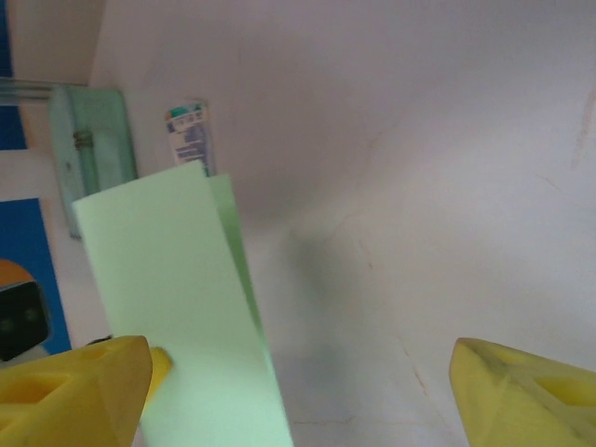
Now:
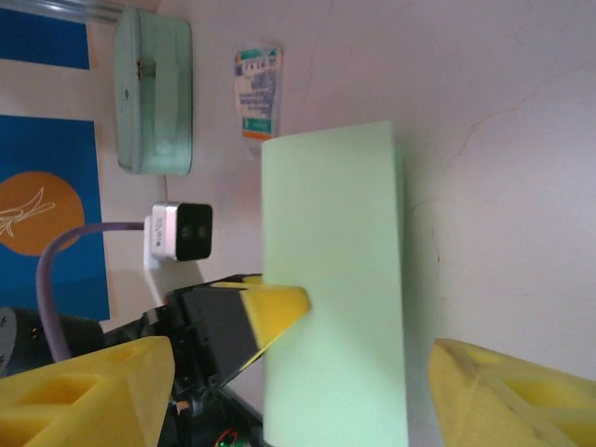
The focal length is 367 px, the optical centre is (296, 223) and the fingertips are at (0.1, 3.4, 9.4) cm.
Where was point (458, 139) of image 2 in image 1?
[361, 158]
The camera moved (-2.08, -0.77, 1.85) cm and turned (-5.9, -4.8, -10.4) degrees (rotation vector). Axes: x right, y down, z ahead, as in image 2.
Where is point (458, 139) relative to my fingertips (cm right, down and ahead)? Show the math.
In image 1: (361, 158)
Lens distortion: small
Without the rotation = (361, 158) rotated by (5.9, 4.8, 10.4) degrees = (410, 133)
Shift in x = 410 - 458 = -48 px
Pixels from centre = 410 - 296 = 114 px
Depth = (focal length * move right - pixels from centre * move ahead) / shift = (367 * (-2.08) - 114 * 1.85) / (-48) = (-763.36 - 210.9) / (-48) = -974.26 / (-48) = 20.3 cm
Right of the camera = (x - centre x) * depth / focal length = (458 - 296) * 20.3 / 367 = 9.0 cm
Down from the camera = (y - centre y) * depth / focal length = (139 - 223) * 20.3 / 367 = -4.6 cm
Offset = (right, down, depth) - fingertips = (9.0, -4.6, 20.3) - (0.1, 3.4, 9.4) = (8.9, -8.0, 10.9) cm
If I closed now, would that point be between the fingertips? no
